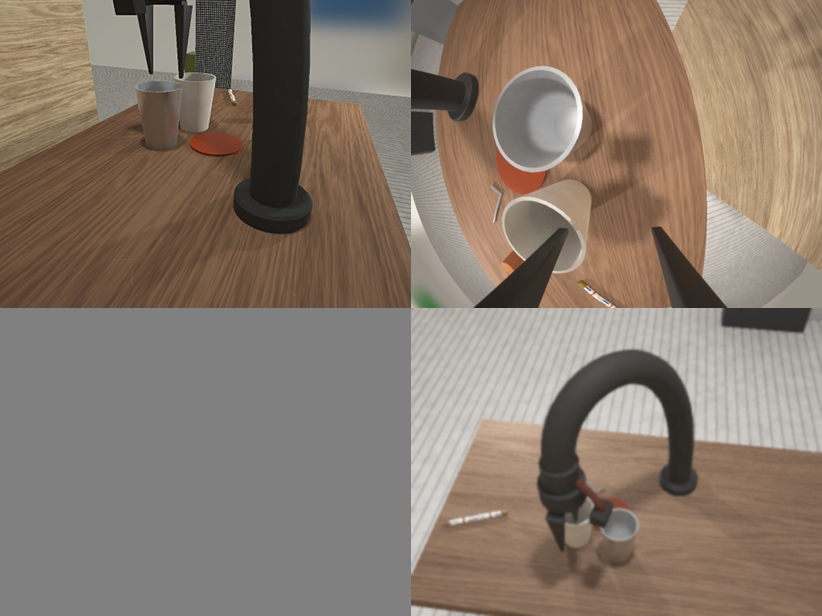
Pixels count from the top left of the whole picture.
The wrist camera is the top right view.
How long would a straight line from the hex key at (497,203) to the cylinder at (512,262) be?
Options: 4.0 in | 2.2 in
4.0 in
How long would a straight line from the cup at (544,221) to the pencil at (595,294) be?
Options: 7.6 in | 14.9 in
7.6 in
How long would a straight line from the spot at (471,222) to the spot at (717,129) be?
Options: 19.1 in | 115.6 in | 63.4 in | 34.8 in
34.8 in
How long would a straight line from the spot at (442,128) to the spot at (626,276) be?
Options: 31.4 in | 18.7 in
18.7 in
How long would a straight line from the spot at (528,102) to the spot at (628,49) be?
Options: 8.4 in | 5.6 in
5.6 in
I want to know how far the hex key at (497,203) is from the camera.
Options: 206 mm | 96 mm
206 mm
